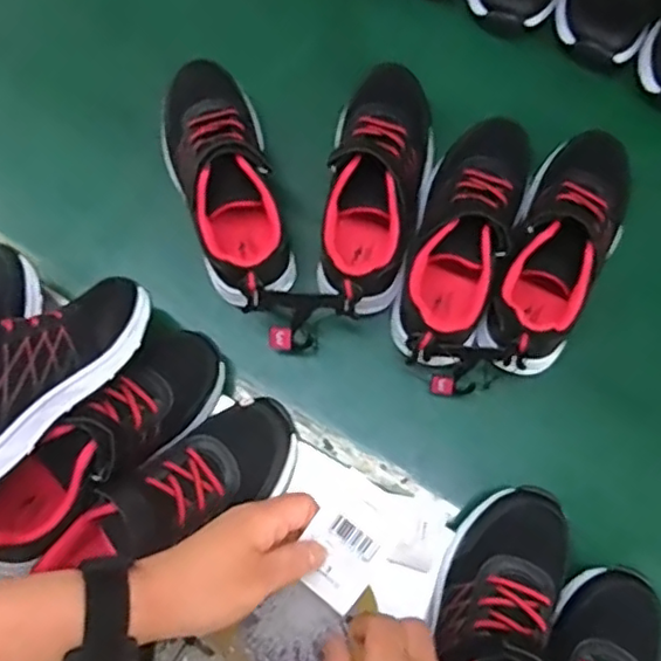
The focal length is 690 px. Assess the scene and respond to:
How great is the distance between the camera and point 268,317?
647 millimetres

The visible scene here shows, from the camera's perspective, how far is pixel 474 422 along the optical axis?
634 mm

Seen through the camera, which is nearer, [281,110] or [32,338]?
[32,338]

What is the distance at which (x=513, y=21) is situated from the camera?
694mm

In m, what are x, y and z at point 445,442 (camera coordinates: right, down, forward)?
(0.107, 0.105, 0.634)

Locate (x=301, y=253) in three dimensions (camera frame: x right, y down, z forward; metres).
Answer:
(-0.028, -0.075, 0.680)

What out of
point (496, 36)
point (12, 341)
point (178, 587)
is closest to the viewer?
point (178, 587)

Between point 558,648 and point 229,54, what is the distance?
62.8cm

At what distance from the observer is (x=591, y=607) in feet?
1.675

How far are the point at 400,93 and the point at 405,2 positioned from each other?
157 millimetres

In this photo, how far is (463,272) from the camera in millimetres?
600

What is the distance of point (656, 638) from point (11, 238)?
0.681 metres

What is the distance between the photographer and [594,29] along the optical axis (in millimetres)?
677

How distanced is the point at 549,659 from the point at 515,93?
536 mm

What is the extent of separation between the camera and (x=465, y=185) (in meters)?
0.604

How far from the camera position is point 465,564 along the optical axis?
20.93 inches

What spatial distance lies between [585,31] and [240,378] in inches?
18.73

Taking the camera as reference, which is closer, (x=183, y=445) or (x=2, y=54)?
(x=183, y=445)

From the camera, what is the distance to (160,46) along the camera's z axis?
71.4 cm

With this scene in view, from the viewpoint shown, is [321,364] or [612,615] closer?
[612,615]

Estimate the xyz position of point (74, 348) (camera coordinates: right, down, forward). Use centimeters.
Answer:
(-19.0, 1.4, 51.8)

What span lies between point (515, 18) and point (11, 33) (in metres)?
0.527

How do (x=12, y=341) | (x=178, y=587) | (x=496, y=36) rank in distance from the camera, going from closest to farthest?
(x=178, y=587) → (x=12, y=341) → (x=496, y=36)
